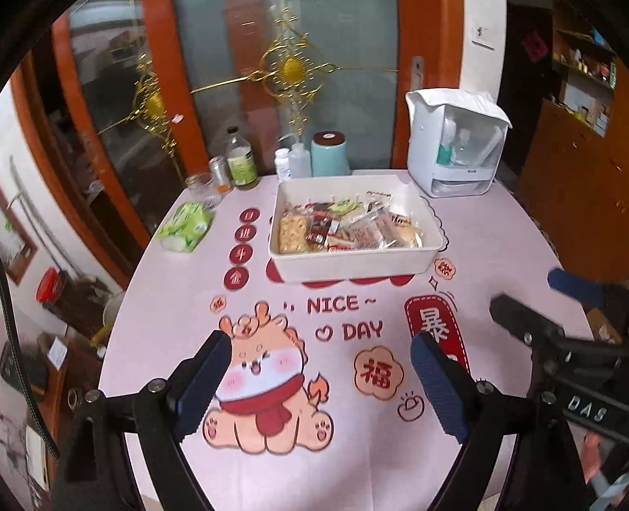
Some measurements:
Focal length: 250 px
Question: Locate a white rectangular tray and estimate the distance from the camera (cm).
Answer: (x=348, y=267), 45 centimeters

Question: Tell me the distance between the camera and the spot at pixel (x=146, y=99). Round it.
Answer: About 57 centimeters.

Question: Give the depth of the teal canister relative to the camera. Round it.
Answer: 64 centimeters from the camera.

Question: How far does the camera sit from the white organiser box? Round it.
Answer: The camera is 55 centimeters from the white organiser box.

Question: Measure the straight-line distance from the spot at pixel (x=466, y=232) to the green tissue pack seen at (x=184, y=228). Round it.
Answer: roughly 71 centimeters

